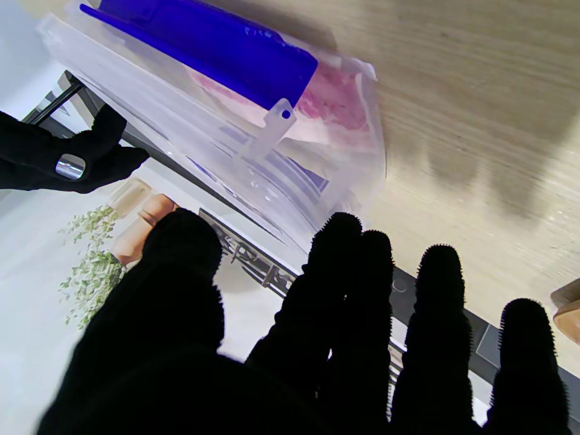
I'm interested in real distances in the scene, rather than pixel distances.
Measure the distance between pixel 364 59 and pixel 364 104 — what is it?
0.93 inches

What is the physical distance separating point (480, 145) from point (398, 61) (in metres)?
0.050

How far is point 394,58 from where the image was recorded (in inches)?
4.96

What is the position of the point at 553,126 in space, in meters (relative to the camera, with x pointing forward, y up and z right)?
(0.102, 0.030, 0.088)

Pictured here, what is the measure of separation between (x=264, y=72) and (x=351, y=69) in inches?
1.51

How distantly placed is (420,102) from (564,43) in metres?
0.061

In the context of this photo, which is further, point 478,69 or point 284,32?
point 284,32

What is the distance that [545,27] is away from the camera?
7.9 centimetres

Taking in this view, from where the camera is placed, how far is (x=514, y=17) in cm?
8.2

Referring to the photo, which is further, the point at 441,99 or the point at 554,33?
the point at 441,99

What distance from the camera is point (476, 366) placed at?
17.79 inches

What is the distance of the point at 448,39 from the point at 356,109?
0.206 feet

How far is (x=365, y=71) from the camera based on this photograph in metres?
0.143

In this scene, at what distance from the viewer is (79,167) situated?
0.778 feet

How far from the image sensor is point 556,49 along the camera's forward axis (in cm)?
8.2

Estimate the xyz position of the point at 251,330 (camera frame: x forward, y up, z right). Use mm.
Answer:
(515, -173, -57)

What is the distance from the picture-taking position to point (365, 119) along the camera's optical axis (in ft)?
0.542

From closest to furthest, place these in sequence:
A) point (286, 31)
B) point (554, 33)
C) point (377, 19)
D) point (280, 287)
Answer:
1. point (554, 33)
2. point (377, 19)
3. point (286, 31)
4. point (280, 287)

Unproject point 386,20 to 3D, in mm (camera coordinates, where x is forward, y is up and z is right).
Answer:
(113, 69, 34)

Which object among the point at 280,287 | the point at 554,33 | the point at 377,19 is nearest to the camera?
the point at 554,33

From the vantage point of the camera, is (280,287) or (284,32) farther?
(280,287)

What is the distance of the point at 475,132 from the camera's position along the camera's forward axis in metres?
0.130

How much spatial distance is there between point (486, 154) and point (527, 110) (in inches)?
1.35
